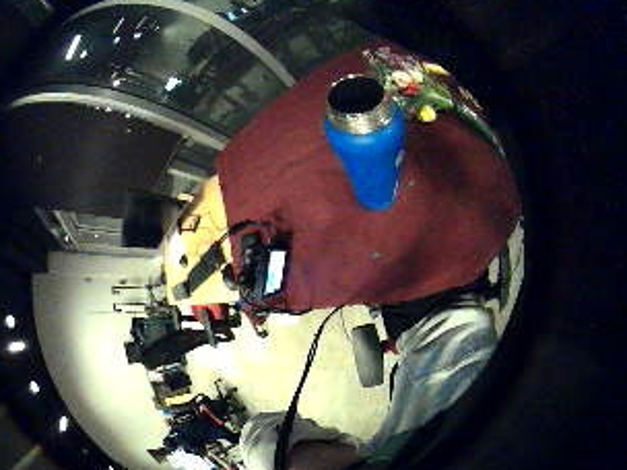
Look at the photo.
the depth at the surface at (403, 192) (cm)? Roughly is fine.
37 centimetres.
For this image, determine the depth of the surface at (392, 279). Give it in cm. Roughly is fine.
36 centimetres.
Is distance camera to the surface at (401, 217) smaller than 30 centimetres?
No.
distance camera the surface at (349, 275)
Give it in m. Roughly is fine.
0.40 metres.
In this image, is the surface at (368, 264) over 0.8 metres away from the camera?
No.
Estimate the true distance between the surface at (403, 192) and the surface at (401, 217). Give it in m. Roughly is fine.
0.06 metres.
